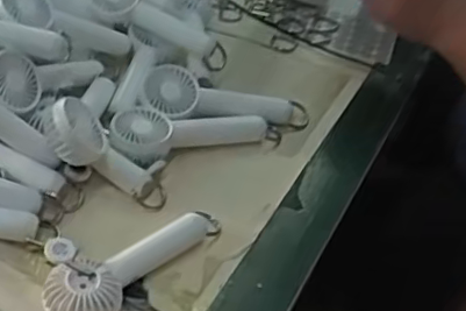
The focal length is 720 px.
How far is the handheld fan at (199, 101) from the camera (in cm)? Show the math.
Edge pixels: (144, 77), (303, 128)
Physical span ~ 16.1 cm
Span in the image = sqrt((303 - 144)**2 + (128 - 77)**2) = 167 px
Depth = focal length * physical span / span in the image = 720 * 16.1 / 167 = 69.4 cm
